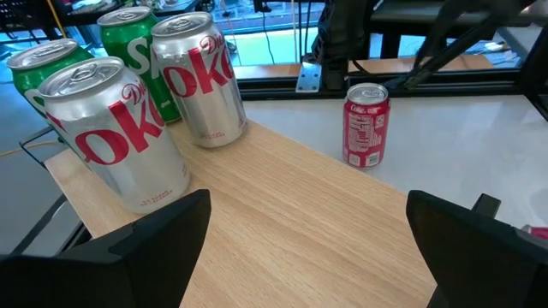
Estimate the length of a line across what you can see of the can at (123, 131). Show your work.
Actual size ≈ 6.3 cm
Edges: (78, 155), (159, 113)
Apparent size = √((159 − 78)² + (155 − 113)²) = 91 px
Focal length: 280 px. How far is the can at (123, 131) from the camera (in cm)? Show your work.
Depth = focal length × actual size / apparent size = 280 × 6.3 / 91 = 19.4 cm
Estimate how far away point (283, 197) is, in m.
0.24
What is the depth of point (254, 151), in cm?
29.6
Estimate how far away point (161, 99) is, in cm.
31.5
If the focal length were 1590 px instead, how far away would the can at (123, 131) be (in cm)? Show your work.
Depth = focal length × actual size / apparent size = 1590 × 6.3 / 91 = 110.1 cm
